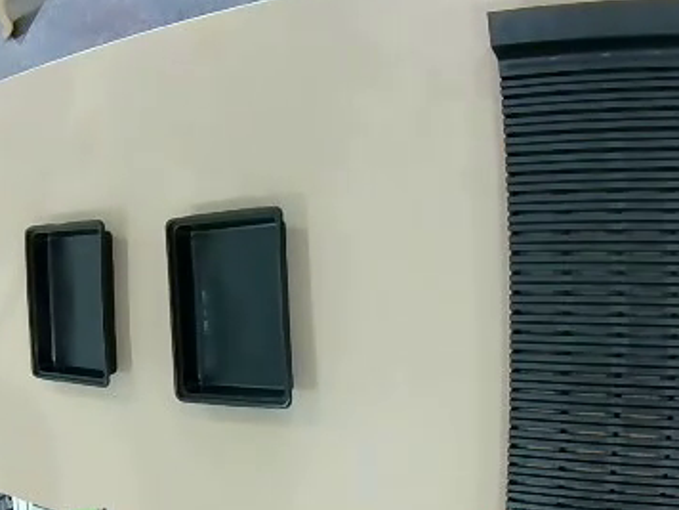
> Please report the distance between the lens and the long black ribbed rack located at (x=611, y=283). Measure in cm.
50.9cm or so.
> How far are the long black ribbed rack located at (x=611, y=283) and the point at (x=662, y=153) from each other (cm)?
Estimated: 11.0cm.
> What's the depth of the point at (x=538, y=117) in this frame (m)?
Estimated at 0.532m.
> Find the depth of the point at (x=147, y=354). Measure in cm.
Looks like 74.1cm.
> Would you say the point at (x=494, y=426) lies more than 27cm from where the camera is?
yes
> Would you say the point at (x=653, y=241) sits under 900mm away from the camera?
yes
